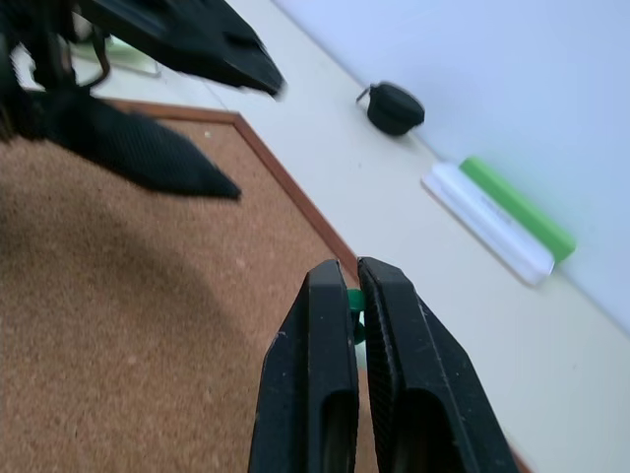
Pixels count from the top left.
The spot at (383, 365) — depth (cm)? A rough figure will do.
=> ~7 centimetres
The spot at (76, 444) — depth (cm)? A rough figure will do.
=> ~13 centimetres
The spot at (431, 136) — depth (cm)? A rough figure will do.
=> ~62 centimetres
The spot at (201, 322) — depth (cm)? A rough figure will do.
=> ~19 centimetres
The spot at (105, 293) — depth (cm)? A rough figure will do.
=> ~18 centimetres
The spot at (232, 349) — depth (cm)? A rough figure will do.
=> ~19 centimetres
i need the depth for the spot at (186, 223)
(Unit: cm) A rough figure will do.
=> ~23 centimetres
